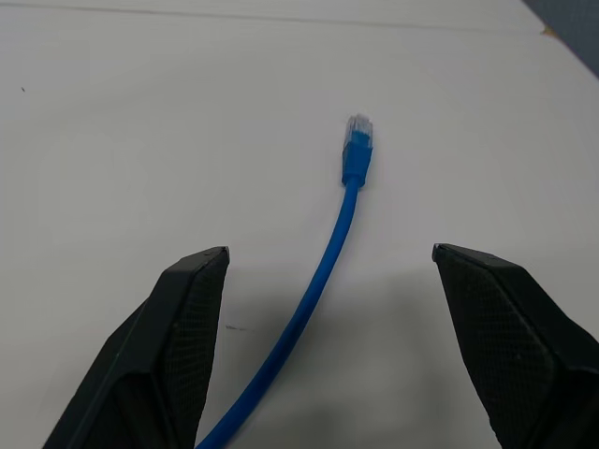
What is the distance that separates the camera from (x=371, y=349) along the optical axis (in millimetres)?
113

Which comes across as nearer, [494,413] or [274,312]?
[494,413]

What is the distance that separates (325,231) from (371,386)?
2.14 inches

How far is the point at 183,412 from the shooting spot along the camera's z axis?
2.64 inches

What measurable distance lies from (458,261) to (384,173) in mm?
75

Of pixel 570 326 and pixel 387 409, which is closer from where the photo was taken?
pixel 570 326

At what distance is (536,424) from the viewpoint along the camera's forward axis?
6.1 cm

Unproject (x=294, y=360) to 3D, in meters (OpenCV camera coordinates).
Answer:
(0.000, 0.040, 0.109)

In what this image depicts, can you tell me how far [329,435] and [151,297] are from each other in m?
0.065

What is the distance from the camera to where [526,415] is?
63 mm

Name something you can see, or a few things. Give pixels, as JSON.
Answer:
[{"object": "blue cable", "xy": [327, 270]}]

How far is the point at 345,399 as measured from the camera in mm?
105

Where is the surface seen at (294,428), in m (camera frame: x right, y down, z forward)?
(0.000, 0.055, 0.099)

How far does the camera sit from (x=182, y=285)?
0.072m

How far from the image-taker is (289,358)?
109mm

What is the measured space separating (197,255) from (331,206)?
2.60 inches

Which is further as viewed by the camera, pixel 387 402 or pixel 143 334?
pixel 387 402

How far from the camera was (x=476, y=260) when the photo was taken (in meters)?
0.081
